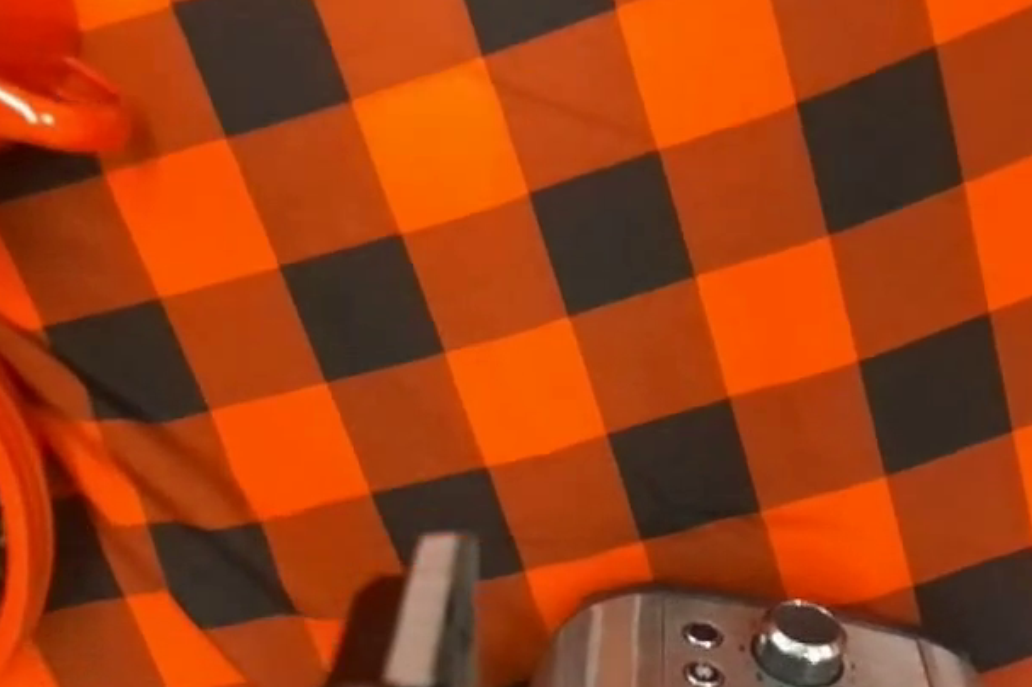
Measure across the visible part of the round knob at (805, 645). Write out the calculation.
Actual size ≈ 2.5 cm
Edge pixels: (759, 630), (843, 658)
Size in the image = √((843 − 759)² + (658 − 630)²) = 89 px
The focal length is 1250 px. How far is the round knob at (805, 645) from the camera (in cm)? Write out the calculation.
Depth = focal length × actual size / size in the image = 1250 × 2.5 / 89 = 35.1 cm
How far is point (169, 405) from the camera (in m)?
0.40
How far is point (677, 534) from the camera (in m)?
0.41
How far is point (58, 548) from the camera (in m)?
0.43
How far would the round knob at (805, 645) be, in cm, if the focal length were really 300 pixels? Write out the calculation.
Depth = focal length × actual size / size in the image = 300 × 2.5 / 89 = 8.4 cm
